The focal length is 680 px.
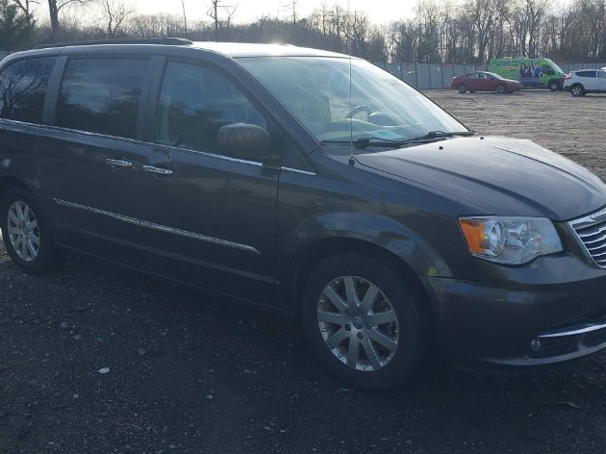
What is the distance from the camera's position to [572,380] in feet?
13.0

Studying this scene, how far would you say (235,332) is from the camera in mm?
4724

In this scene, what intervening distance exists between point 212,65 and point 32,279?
270cm

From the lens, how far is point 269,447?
335 cm

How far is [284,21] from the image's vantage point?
125 feet

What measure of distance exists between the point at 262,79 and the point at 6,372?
2409mm

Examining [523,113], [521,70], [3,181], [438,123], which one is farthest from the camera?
[521,70]

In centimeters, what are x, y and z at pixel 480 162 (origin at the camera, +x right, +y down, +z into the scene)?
(104, -38, 396)

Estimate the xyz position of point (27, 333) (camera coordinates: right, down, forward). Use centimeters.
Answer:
(-192, 74, 471)

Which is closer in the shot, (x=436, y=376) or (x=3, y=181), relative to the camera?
(x=436, y=376)

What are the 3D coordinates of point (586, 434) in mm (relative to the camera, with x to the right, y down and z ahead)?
(1425, 1042, 3445)

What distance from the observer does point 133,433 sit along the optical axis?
3.49 metres

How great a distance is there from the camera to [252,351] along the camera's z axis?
4.43 m

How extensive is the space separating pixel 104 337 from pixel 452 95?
1657 inches

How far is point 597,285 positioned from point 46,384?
3136 millimetres

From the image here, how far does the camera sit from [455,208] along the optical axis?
340cm

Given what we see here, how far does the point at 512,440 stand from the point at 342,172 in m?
1.63

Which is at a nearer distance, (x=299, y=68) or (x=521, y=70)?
(x=299, y=68)

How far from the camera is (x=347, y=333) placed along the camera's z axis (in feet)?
12.6

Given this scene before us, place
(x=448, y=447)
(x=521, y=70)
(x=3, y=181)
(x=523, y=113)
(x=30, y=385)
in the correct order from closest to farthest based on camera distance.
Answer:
1. (x=448, y=447)
2. (x=30, y=385)
3. (x=3, y=181)
4. (x=523, y=113)
5. (x=521, y=70)

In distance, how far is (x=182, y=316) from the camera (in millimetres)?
4990

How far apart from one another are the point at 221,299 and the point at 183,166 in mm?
919
